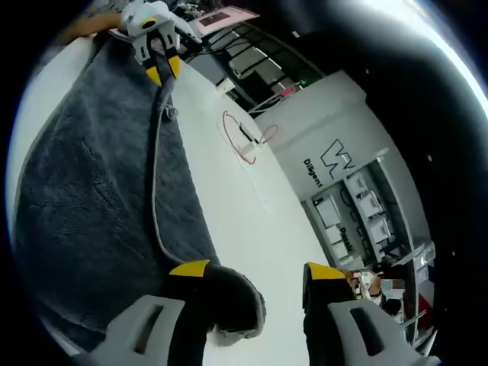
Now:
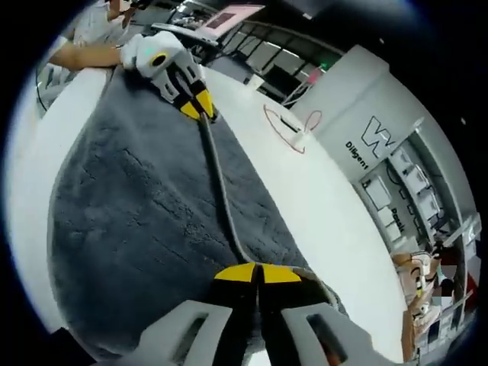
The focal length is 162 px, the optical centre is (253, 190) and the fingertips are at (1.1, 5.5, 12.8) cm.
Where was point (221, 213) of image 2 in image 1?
[147, 210]
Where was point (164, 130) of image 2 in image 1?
[120, 123]
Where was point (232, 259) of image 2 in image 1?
[149, 251]
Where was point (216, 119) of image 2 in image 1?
[169, 115]
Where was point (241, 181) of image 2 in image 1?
[173, 184]
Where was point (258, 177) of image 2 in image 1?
[191, 182]
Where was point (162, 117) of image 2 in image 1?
[122, 110]
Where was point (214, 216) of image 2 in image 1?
[141, 212]
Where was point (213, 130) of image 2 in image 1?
[161, 131]
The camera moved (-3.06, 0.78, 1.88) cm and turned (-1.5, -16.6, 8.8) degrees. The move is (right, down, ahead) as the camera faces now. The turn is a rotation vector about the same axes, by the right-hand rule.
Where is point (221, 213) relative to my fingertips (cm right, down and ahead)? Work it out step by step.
In image 1: (147, 210)
Lens distortion: too large to triangulate
Depth ≈ 15.9 cm
Right of the camera ≈ -3.2 cm
Down from the camera ≈ 2.4 cm
From the fingertips = (right, down, depth) - fingertips = (-3.2, 2.4, 15.9) - (1.1, 5.5, 12.8) = (-4.3, -3.1, 3.1) cm
Between the fingers? no
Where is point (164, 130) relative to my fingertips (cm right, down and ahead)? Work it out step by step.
In image 1: (120, 123)
Lens distortion: too large to triangulate
Depth ≈ 17.7 cm
Right of the camera ≈ -11.6 cm
Down from the camera ≈ -7.9 cm
From the fingertips = (right, down, depth) - fingertips = (-11.6, -7.9, 17.7) - (1.1, 5.5, 12.8) = (-12.7, -13.4, 4.9) cm
Between the fingers? no
